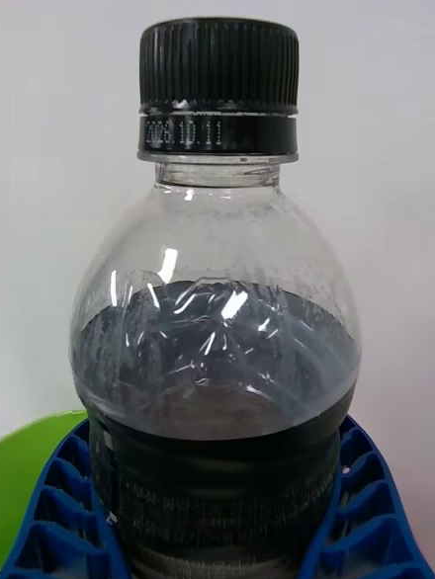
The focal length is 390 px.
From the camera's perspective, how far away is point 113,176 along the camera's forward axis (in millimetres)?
297

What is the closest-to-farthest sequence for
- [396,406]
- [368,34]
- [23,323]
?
[368,34] → [396,406] → [23,323]

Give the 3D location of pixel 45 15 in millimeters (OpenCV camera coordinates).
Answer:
(-124, -199, 274)

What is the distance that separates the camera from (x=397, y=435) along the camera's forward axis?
267mm

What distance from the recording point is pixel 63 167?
313 mm

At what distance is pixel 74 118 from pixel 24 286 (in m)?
0.190

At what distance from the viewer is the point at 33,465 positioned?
0.361 m

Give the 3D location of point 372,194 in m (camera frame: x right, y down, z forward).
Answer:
(0.092, -0.057, 0.233)

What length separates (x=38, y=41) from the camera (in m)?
0.284

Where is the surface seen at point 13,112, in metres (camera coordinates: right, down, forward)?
(-0.170, -0.148, 0.316)

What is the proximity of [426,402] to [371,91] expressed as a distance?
0.639 feet

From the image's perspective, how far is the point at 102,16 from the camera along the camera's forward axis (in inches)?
10.16

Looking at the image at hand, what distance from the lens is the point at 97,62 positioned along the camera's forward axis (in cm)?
27.0

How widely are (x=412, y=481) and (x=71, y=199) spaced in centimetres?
33.7

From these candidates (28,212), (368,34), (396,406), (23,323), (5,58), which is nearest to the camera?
(368,34)

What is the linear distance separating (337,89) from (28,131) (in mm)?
246

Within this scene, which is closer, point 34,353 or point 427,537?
point 427,537

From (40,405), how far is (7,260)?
0.600 ft

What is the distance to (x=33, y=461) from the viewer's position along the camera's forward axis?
0.362 m

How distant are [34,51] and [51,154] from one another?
0.245 feet

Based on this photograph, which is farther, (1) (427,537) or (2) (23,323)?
(2) (23,323)

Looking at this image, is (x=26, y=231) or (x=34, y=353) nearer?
(x=26, y=231)

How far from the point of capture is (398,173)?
0.224 m
